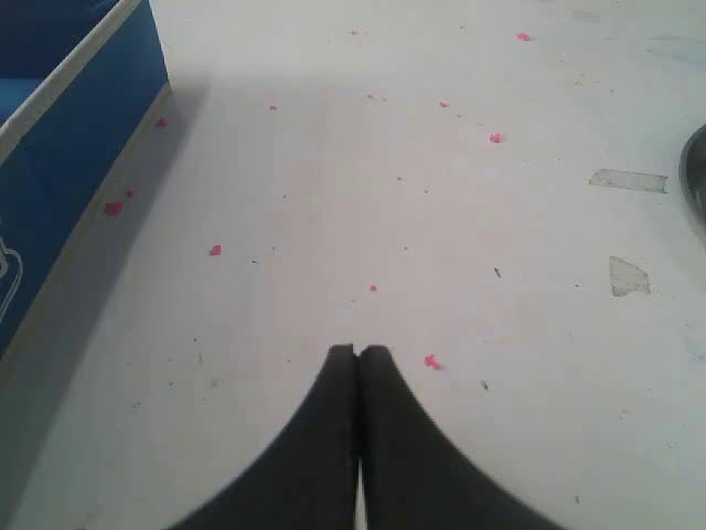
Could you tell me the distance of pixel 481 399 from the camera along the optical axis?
0.840 feet

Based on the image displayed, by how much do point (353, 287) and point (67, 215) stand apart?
0.551 feet

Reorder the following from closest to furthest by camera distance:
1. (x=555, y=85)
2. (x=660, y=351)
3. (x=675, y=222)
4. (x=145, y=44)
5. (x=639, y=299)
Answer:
(x=660, y=351)
(x=639, y=299)
(x=675, y=222)
(x=145, y=44)
(x=555, y=85)

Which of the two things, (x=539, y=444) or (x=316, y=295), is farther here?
(x=316, y=295)

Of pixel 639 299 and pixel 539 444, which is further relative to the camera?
pixel 639 299

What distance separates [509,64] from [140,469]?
434 millimetres

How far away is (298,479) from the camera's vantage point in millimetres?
69

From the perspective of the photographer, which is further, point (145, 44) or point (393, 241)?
point (145, 44)

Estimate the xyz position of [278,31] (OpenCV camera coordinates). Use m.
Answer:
(-0.071, -0.204, 0.535)

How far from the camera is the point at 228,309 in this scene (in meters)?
0.290

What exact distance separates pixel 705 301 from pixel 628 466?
11.8 centimetres

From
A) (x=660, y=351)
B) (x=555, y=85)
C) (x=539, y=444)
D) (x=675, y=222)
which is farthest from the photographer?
(x=555, y=85)

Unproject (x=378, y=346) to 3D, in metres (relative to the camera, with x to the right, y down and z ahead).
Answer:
(0.014, 0.054, 0.276)

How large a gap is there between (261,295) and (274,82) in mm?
235

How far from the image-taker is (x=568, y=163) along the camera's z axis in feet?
1.277

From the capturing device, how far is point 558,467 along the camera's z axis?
234 millimetres

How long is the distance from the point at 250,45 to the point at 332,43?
0.252 ft

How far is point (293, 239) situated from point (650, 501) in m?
0.218

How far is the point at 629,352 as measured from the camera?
276 millimetres

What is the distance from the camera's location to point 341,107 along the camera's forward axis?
43.8 centimetres

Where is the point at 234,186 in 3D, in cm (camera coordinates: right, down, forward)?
(-7.8, -3.6, 36.4)

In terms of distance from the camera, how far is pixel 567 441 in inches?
9.55

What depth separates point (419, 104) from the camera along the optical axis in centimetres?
44.4
